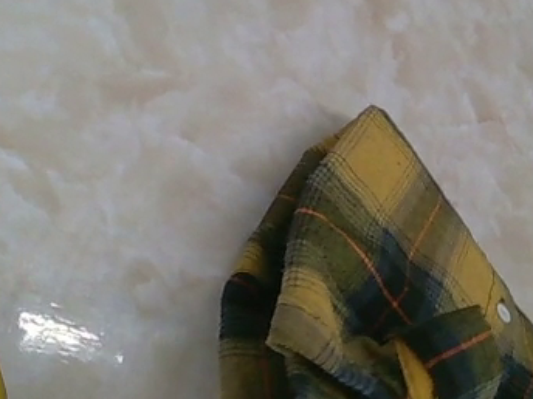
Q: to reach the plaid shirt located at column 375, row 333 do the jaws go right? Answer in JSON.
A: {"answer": true}
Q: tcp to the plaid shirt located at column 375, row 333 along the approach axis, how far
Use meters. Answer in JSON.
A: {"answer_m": 0.176}
